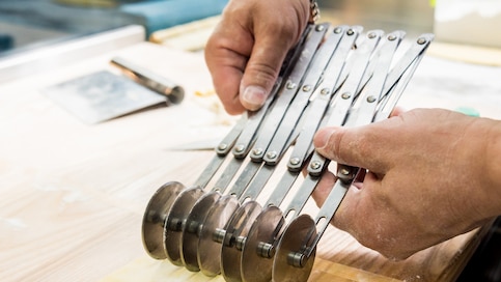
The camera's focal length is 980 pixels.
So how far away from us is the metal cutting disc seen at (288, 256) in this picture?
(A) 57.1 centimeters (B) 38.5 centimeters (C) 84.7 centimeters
A
